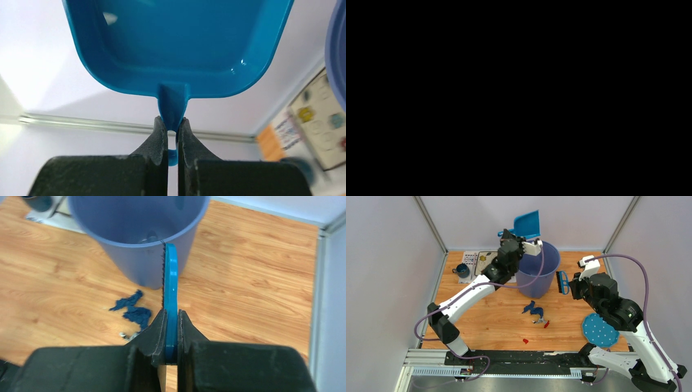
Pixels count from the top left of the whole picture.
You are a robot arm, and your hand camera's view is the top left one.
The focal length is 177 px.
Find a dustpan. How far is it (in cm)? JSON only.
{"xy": [175, 45], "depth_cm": 12.3}
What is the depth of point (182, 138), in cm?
9.6
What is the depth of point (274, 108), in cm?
64.7
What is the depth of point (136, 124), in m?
0.701
